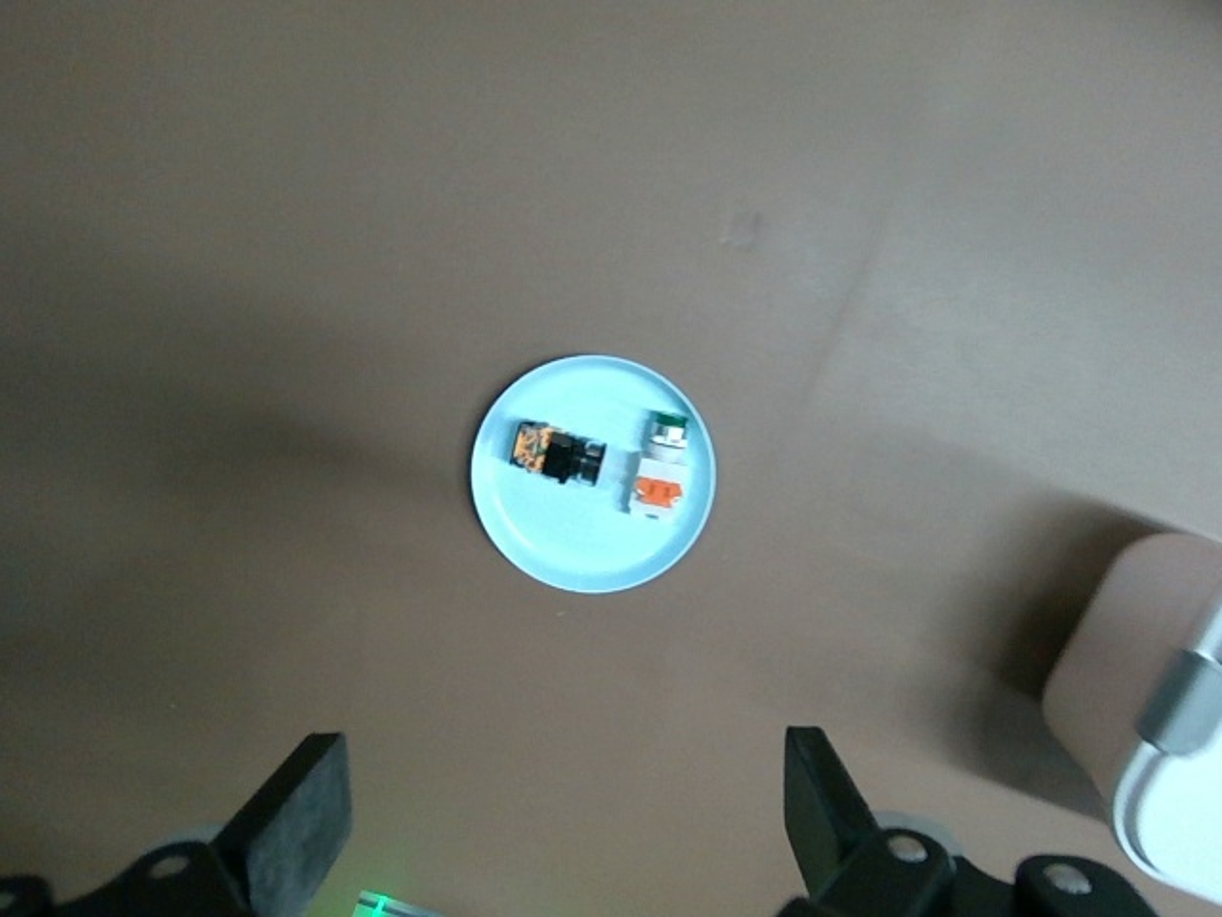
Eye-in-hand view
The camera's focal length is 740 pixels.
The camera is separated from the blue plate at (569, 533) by 58.9 cm.
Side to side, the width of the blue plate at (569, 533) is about 18.6 cm.
